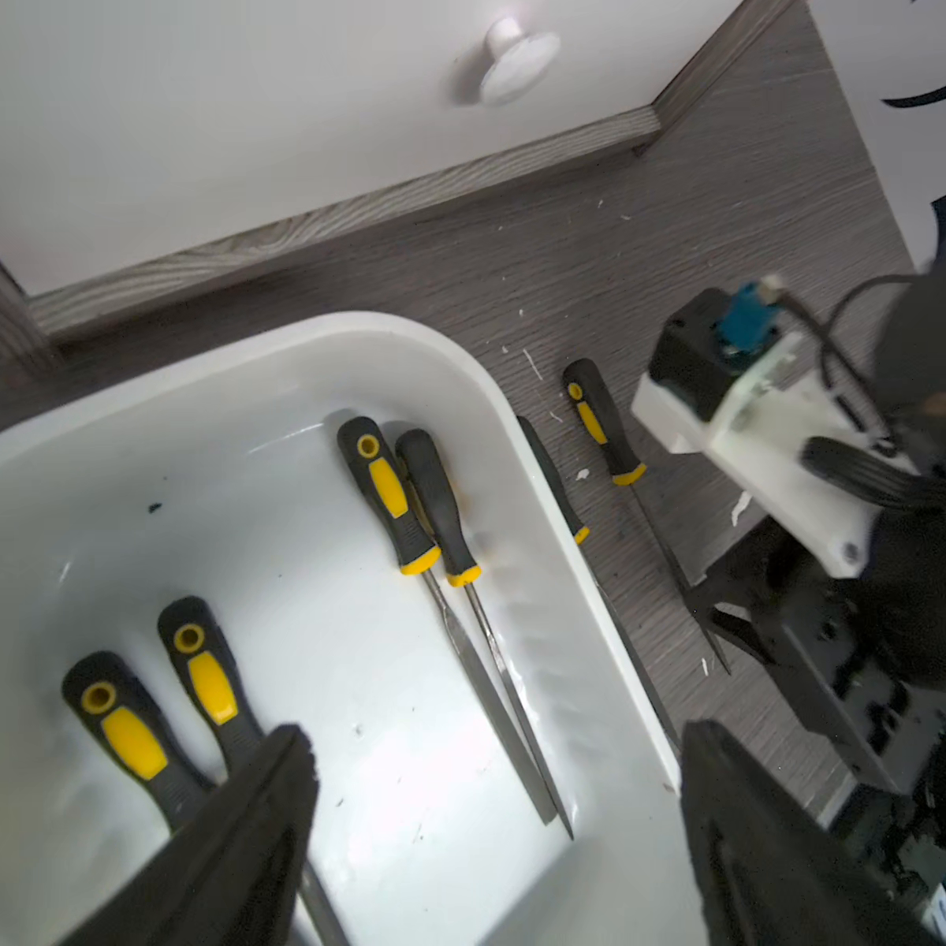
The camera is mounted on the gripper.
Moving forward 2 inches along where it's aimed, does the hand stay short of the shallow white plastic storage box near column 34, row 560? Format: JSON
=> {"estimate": true}
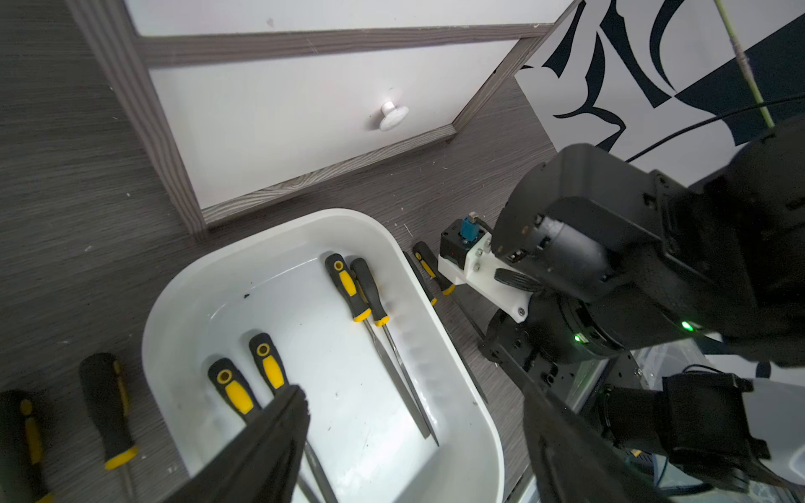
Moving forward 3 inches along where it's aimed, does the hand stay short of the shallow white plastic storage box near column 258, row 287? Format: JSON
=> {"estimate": true}
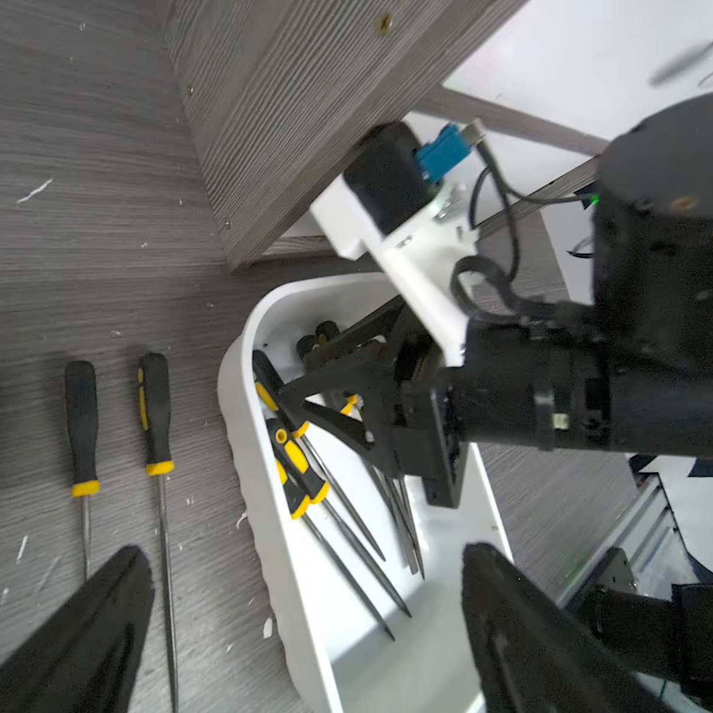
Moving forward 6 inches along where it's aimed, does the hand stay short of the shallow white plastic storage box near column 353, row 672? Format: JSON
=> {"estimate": false}
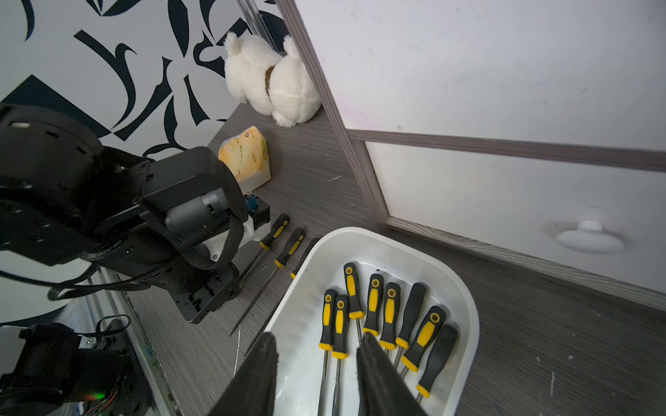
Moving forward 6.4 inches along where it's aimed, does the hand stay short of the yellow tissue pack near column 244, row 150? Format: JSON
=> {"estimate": true}
